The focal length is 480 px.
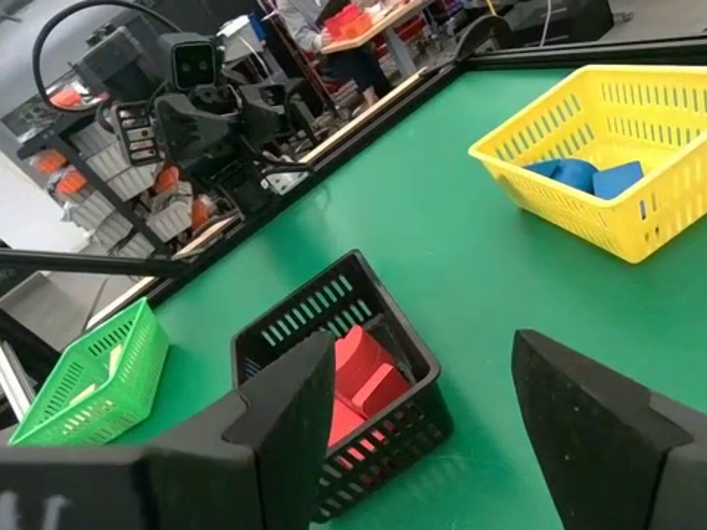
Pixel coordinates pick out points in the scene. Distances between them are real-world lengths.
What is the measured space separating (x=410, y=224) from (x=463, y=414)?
0.225 m

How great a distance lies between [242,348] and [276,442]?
0.276 meters

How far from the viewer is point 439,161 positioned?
0.516 meters

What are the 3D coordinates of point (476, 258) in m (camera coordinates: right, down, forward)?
(0.092, -0.005, 0.350)

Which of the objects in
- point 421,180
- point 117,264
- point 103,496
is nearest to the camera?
point 103,496

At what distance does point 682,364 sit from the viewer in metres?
0.205

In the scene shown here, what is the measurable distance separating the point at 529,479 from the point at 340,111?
3.783 m

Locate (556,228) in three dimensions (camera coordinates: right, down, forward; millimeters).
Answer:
(140, -25, 322)

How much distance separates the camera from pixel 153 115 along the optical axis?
1.505ft

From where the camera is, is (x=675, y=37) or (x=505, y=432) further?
(x=675, y=37)

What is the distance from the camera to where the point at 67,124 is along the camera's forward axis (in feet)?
7.929

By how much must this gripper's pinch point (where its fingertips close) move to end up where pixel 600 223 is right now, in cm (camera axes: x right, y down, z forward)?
(11.7, -4.2, 14.0)

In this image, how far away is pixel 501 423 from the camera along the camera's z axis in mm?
236

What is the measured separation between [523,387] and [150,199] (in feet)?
9.955

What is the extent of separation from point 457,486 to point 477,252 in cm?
17.9

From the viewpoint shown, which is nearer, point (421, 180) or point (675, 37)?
point (675, 37)

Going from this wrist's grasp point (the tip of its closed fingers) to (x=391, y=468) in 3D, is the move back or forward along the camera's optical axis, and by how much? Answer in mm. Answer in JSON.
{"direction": "forward", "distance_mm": 127}

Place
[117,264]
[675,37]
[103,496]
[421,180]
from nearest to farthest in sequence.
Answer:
[103,496] → [675,37] → [421,180] → [117,264]

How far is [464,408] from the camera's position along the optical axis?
0.255 m

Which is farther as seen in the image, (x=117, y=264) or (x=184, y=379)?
(x=117, y=264)

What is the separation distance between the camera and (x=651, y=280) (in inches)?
9.74

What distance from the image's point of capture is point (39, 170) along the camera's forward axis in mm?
2493

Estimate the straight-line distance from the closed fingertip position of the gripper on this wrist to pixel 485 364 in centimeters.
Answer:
17.7

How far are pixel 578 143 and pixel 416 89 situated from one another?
0.418 meters

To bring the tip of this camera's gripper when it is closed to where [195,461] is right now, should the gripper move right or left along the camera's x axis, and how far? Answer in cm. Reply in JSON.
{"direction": "left", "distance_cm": 3.0}

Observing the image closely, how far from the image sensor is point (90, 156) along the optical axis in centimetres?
255.6

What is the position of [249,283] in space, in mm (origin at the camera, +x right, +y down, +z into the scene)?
(-118, 21, 555)
